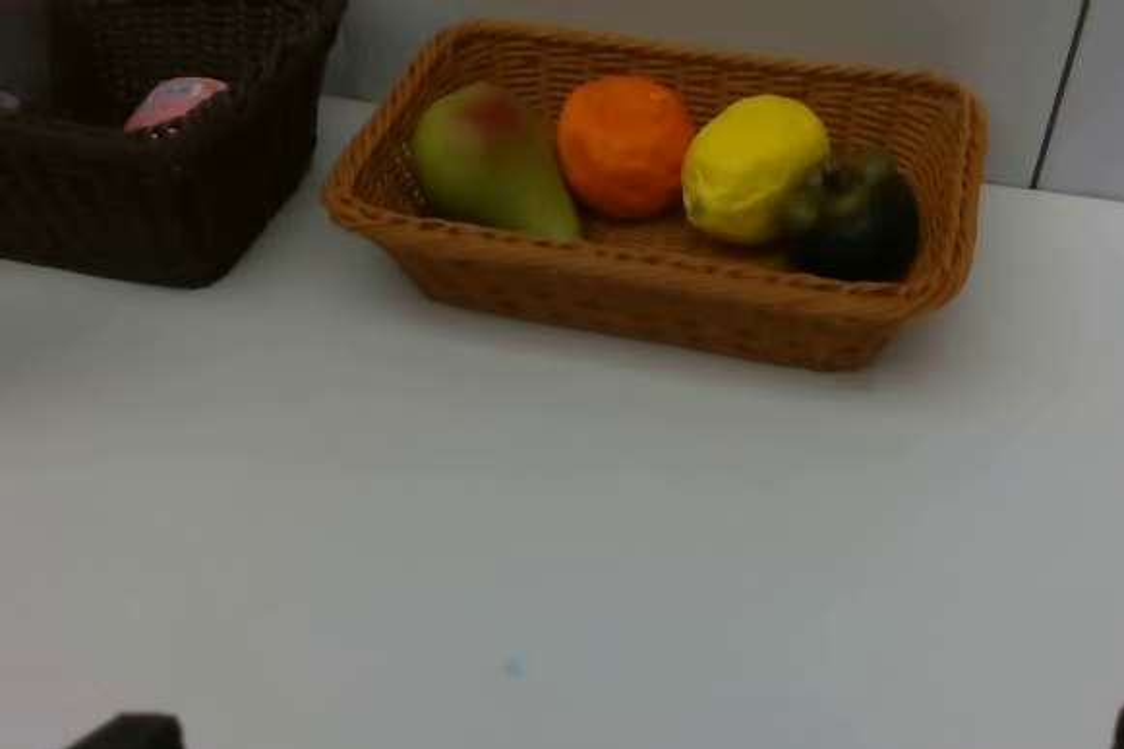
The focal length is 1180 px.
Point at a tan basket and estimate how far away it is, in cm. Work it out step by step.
Pixel: (654, 281)
Edge pixels: (344, 156), (973, 234)
Span in the image = sqrt((973 - 344)**2 + (234 - 156)**2) = 634 px
True span ~ 29.5 cm
Depth = focal length * true span / span in the image = 1180 * 29.5 / 634 = 54.9 cm
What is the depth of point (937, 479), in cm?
51.2
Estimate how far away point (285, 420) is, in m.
0.526
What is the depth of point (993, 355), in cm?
56.7
